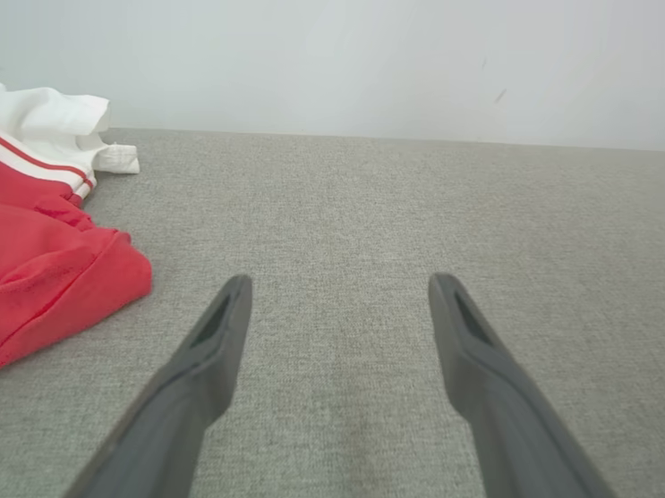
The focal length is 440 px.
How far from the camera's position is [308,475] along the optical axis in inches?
5.56

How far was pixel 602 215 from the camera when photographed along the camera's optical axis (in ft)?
0.933

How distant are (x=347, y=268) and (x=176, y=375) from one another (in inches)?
5.84

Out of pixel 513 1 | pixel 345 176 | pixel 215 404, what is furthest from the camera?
pixel 513 1

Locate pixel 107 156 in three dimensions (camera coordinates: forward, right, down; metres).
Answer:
(0.276, -0.139, -0.058)

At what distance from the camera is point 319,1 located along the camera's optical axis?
46.8 cm

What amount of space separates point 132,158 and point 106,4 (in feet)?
0.882

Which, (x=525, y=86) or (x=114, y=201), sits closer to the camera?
(x=114, y=201)

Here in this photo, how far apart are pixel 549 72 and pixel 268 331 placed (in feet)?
1.689

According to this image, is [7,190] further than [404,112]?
No

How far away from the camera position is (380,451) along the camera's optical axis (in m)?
0.148

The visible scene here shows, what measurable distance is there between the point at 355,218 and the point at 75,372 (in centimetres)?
16.1

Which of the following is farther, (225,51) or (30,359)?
(225,51)

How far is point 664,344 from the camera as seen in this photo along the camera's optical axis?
0.196m

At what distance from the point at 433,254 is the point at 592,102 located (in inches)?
18.29

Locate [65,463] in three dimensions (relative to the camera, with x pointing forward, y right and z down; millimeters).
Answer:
(139, -88, 72)

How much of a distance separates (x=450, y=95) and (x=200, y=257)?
0.423 meters

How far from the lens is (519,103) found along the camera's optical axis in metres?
0.548

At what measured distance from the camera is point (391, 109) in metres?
0.538

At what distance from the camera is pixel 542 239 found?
0.255 m

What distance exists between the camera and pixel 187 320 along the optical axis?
0.188 m

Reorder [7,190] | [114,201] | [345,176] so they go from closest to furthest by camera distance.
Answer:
1. [7,190]
2. [114,201]
3. [345,176]

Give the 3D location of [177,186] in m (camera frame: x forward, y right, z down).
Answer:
(0.281, -0.097, -0.039)
